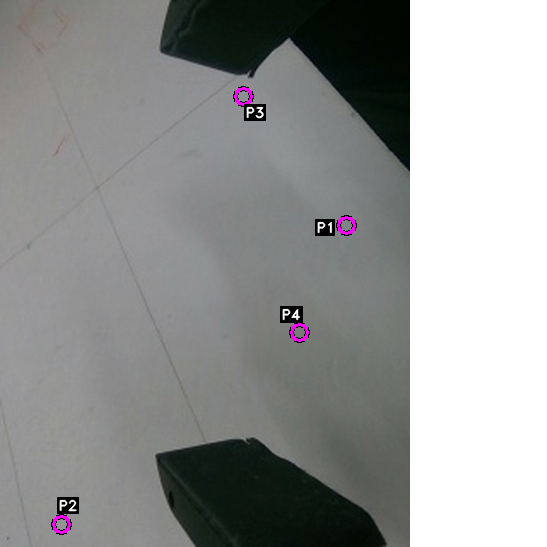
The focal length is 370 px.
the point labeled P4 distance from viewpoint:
12.4cm
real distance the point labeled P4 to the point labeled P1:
4.0cm
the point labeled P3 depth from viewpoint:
15.6cm
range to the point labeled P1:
12.6cm
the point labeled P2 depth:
14.5cm
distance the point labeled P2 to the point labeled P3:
19.0cm
